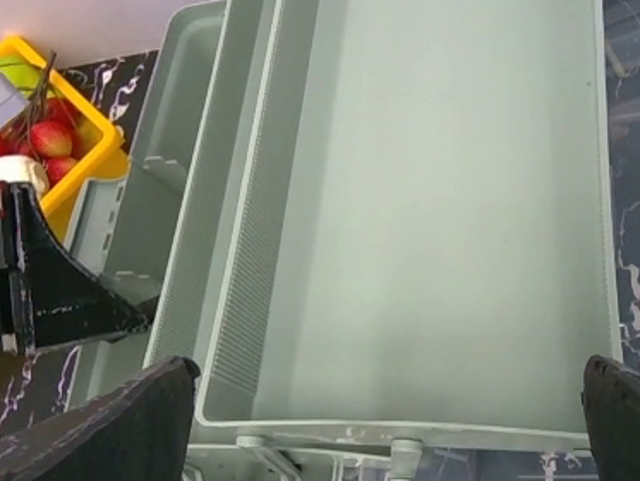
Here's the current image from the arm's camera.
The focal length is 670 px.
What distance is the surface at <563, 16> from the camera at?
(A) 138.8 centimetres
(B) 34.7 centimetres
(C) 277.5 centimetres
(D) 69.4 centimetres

(B) 34.7 centimetres

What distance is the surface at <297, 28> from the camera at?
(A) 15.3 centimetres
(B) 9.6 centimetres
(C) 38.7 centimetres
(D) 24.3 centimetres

(C) 38.7 centimetres

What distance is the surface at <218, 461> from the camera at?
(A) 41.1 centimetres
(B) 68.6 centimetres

(A) 41.1 centimetres

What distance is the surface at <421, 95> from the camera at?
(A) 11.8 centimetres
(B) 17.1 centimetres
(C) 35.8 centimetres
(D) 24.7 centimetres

(C) 35.8 centimetres

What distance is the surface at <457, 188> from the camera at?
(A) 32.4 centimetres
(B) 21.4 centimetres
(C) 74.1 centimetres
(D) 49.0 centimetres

(A) 32.4 centimetres

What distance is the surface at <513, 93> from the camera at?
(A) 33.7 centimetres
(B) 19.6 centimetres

(A) 33.7 centimetres

